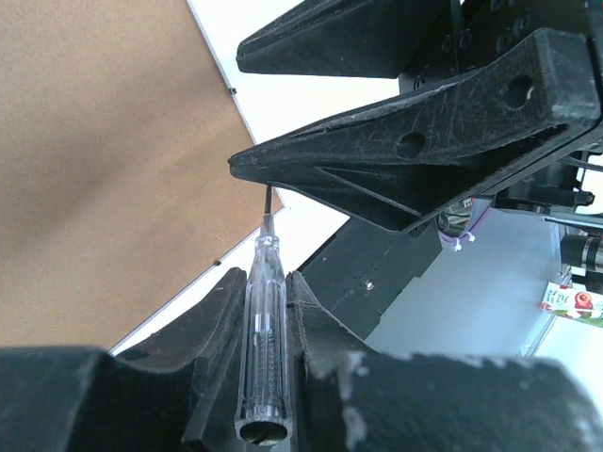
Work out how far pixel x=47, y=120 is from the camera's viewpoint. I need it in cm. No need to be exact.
about 21 cm
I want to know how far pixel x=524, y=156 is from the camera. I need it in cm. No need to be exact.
about 12 cm
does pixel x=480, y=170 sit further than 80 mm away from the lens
yes
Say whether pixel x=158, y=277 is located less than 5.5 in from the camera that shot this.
no
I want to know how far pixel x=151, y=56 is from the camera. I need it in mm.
about 243 mm
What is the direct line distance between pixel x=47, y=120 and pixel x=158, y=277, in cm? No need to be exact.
about 12 cm
